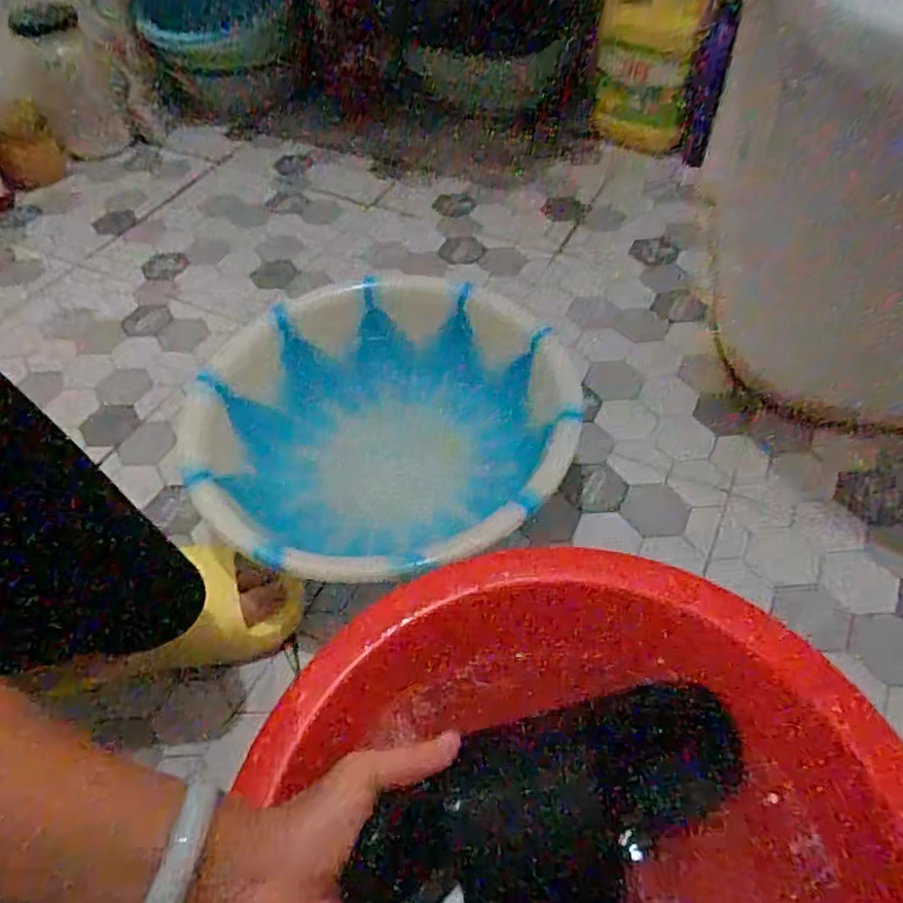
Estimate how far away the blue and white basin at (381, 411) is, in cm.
63.7
